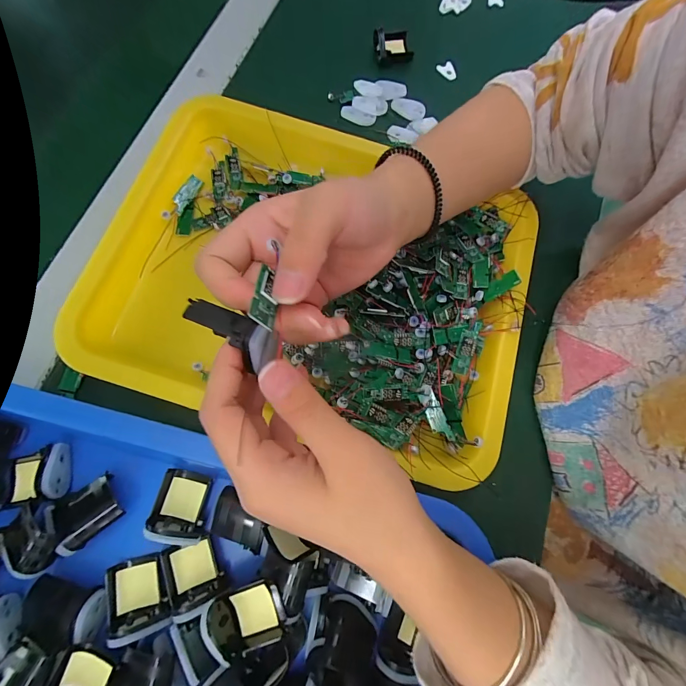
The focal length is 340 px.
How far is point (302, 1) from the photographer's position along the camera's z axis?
39.1 cm

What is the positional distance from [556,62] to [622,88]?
5.3 cm

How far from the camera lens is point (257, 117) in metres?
0.31

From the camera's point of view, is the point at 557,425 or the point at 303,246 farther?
the point at 557,425

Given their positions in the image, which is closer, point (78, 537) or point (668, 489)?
point (668, 489)

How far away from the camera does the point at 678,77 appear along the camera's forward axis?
0.576ft

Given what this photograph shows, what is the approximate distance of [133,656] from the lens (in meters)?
0.20

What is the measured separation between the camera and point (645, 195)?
0.21m

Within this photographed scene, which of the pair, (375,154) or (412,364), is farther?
(375,154)

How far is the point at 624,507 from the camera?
21.6 centimetres

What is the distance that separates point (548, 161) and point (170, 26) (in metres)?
1.53

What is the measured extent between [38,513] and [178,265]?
0.668ft

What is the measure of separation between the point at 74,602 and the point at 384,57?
0.53 metres

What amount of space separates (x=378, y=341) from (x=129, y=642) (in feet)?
0.80

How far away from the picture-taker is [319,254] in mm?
142

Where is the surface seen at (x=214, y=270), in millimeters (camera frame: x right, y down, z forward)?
(-56, -32, 150)

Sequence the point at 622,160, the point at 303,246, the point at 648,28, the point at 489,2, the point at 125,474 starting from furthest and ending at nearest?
1. the point at 489,2
2. the point at 125,474
3. the point at 622,160
4. the point at 648,28
5. the point at 303,246

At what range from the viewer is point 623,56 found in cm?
19.5

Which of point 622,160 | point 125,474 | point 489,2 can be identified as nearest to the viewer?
point 622,160

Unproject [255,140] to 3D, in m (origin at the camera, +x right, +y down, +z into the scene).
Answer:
(-0.080, -0.185, 0.314)

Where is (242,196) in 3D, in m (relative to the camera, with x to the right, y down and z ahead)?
(-0.092, -0.134, 0.313)

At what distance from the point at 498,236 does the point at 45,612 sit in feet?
1.40

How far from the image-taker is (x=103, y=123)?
3.874ft
